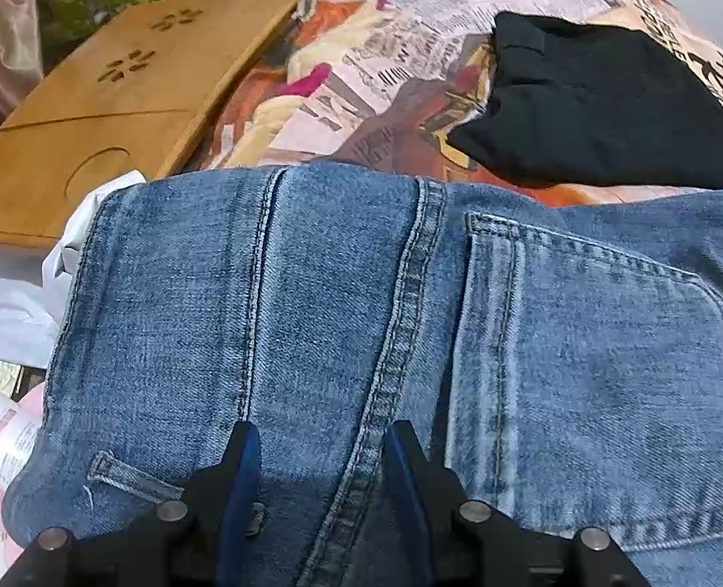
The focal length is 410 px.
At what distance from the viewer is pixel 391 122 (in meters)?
0.240

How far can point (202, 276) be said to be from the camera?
12.3cm

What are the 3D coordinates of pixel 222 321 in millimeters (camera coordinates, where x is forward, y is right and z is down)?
(117, -41, 8)

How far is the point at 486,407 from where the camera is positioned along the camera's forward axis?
111 mm

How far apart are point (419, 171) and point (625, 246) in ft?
0.383

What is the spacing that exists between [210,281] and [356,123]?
14.4cm

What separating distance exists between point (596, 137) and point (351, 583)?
275mm

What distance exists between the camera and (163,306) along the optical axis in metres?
0.120

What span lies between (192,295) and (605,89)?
0.332 metres

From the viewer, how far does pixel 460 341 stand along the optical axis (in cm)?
12.2

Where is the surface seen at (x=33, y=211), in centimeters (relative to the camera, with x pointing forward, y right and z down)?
(27.1, -28.6, -8.2)

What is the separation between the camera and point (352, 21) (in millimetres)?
431

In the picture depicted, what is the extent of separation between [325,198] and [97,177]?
267 mm

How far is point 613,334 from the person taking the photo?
0.124 metres

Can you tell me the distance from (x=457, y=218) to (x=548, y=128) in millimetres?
151

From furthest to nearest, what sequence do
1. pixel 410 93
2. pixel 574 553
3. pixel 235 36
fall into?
1. pixel 235 36
2. pixel 410 93
3. pixel 574 553

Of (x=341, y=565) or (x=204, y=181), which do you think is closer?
(x=341, y=565)

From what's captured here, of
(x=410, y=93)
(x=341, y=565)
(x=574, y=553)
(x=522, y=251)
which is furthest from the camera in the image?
(x=410, y=93)

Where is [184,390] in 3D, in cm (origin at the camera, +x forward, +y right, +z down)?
(11.0, -5.2, 2.8)

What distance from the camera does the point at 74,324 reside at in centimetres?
11.8

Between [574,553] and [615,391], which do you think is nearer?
[574,553]

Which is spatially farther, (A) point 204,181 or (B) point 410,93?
(B) point 410,93

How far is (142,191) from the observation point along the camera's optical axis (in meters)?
0.135
